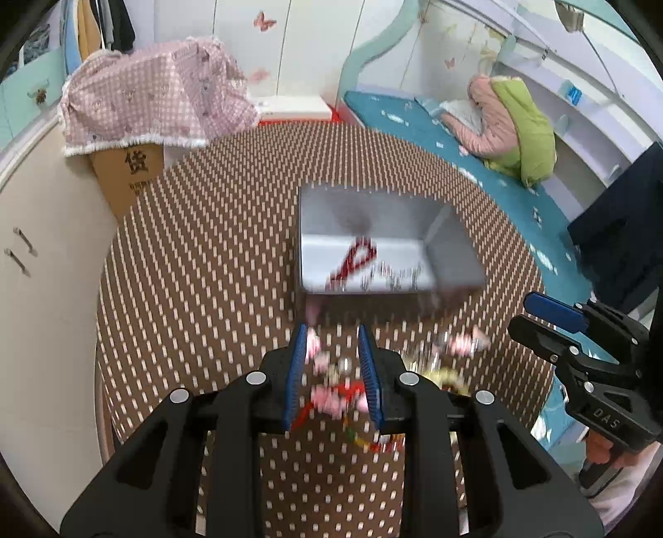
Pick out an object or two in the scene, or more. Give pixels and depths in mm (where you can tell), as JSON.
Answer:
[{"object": "round table", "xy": [207, 255], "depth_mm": 224}, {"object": "pink bead strand", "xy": [332, 397]}, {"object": "grey box", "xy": [372, 231], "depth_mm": 250}]

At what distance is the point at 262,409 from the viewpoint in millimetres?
67

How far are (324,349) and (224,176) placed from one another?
246mm

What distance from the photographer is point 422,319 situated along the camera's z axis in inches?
8.37

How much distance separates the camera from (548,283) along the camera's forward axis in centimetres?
69.3

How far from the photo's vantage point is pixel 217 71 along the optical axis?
0.794 meters

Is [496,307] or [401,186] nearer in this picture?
[496,307]

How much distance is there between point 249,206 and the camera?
268 millimetres

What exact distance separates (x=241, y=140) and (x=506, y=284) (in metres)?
0.433

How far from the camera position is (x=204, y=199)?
0.872 feet

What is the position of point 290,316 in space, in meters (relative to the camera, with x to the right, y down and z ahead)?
(-0.034, 0.041, 0.205)

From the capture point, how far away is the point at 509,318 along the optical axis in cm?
23.8

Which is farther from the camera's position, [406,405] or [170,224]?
[170,224]

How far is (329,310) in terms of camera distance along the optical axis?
0.173m

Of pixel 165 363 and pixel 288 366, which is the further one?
pixel 165 363

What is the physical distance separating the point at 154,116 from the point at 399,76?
145.2 cm

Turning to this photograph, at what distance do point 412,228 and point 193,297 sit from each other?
21.9 centimetres

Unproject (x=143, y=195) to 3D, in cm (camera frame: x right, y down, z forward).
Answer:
(-24.4, -9.3, 25.5)
